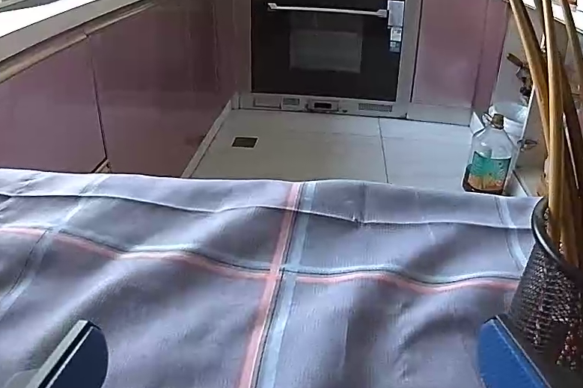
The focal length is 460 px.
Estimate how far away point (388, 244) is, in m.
0.31
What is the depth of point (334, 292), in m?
0.27
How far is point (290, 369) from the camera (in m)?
0.23
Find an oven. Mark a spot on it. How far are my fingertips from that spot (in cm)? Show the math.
Where the fingertips would meet: at (290, 311), depth ≈ 13.1 cm
Oven: at (331, 30), depth ≈ 217.5 cm
Forward = object depth − fingertip depth = 217.5 − 13.1 = 204.4 cm
Right of the fingertips ≈ 19.9 cm
Down from the fingertips ≈ -82.9 cm
Total distance = √(forward² + right² + down²) = √(204.4² + 19.9² + (-82.9)²) = 221.5 cm
